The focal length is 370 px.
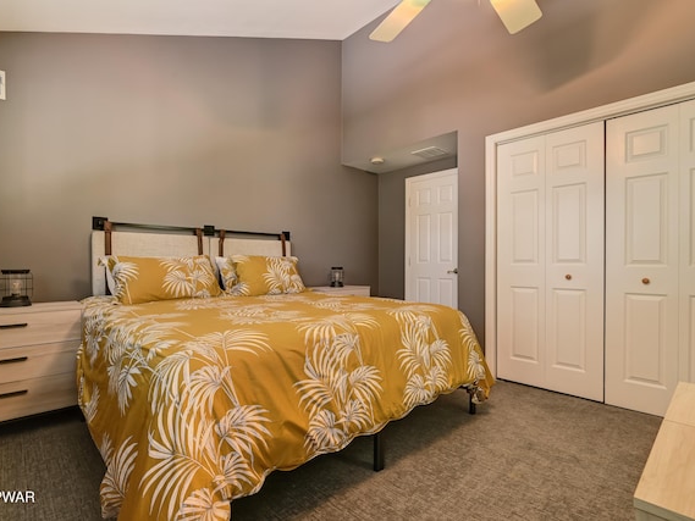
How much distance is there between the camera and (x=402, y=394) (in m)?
1.76

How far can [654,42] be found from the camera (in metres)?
2.38

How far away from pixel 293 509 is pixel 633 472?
5.04 feet

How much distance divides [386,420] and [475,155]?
8.06ft

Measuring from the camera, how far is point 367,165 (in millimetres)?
4484

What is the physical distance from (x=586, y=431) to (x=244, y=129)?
3640 millimetres

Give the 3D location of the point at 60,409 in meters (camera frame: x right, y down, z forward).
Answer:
(-1.75, 0.91, 2.18)

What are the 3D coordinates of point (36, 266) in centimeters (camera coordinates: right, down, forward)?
(-225, 4, 257)

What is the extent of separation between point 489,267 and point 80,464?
3.02 metres

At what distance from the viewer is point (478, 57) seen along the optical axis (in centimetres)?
319

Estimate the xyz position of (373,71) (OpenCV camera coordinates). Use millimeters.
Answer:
(276, -2082, 4059)

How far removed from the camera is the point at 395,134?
383 cm

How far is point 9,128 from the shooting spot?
2490 mm

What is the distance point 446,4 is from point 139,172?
3.12 m

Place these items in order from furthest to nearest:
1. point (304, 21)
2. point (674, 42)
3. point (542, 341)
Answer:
point (304, 21) > point (542, 341) > point (674, 42)

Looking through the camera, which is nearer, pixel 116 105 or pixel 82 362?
pixel 82 362

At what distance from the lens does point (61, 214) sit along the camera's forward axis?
268 centimetres

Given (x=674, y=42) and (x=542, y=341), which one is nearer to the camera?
(x=674, y=42)

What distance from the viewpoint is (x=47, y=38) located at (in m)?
2.64

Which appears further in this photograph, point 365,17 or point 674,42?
point 365,17

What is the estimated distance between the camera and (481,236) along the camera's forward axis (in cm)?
324

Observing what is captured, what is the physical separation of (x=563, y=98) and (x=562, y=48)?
363mm

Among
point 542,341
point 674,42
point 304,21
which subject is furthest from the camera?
point 304,21
